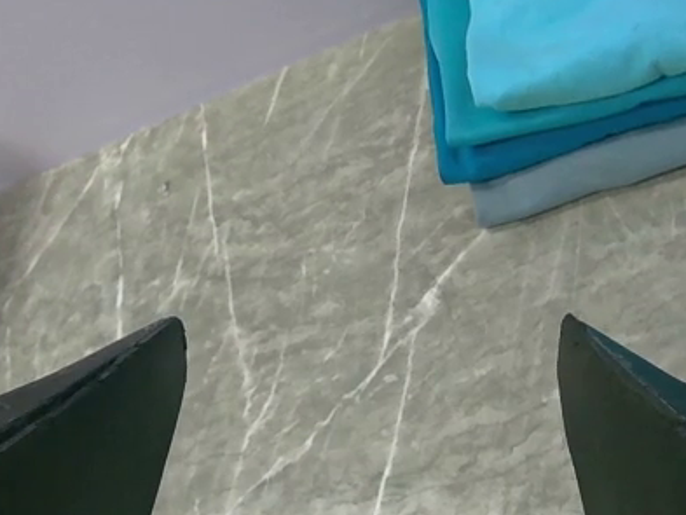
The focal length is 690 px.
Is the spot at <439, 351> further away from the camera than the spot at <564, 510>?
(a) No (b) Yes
(b) Yes
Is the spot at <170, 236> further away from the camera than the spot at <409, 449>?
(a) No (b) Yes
(b) Yes
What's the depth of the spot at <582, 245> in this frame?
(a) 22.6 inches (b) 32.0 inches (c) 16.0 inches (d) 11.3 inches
(c) 16.0 inches
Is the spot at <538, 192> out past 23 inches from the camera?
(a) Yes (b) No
(b) No
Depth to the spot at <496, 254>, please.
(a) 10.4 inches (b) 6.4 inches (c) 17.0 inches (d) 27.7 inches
(c) 17.0 inches
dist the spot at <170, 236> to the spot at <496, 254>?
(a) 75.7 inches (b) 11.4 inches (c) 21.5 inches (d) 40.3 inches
(b) 11.4 inches
